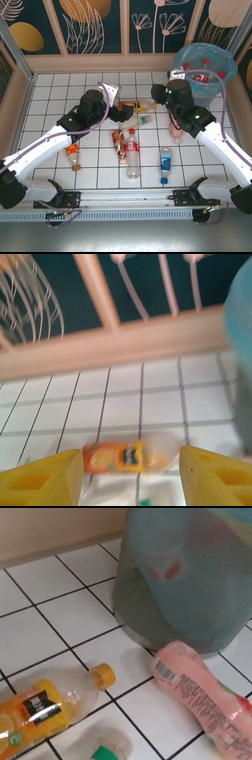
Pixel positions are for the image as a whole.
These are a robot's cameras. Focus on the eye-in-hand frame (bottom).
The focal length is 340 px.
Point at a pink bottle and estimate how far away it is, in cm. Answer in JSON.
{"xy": [216, 713], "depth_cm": 39.2}
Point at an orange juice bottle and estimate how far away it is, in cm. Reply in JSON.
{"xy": [19, 726], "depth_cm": 33.4}
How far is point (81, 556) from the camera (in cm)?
62.9
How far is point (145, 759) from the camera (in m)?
0.396
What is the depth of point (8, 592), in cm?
52.9
